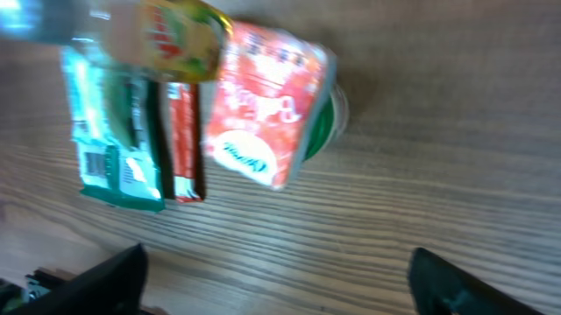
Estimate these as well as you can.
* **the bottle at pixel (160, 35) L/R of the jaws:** left
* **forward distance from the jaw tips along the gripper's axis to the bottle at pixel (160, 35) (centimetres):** 11.6
